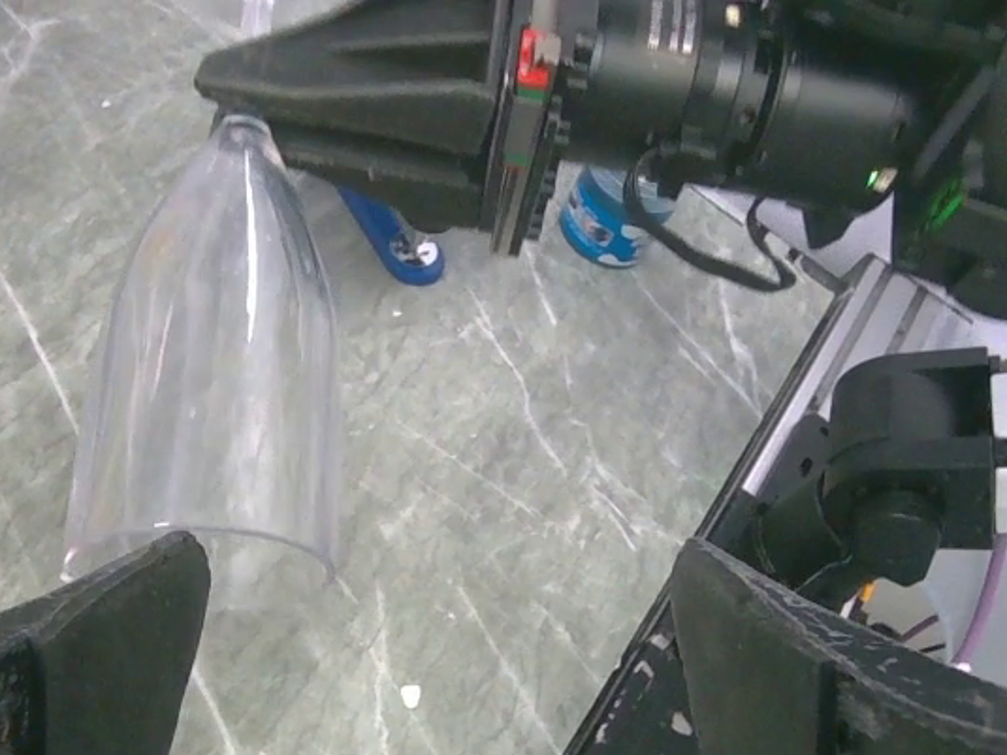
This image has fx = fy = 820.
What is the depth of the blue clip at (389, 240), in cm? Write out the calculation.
Physical span ≈ 7.0 cm
Edge pixels: (350, 211), (439, 277)
Span in the image = √((439 − 350)² + (277 − 211)²) = 111 px
Depth = focal length × physical span / span in the image = 820 × 7.0 / 111 = 51.7 cm
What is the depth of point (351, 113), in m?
0.217
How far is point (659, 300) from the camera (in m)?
0.536
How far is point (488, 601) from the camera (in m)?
0.401
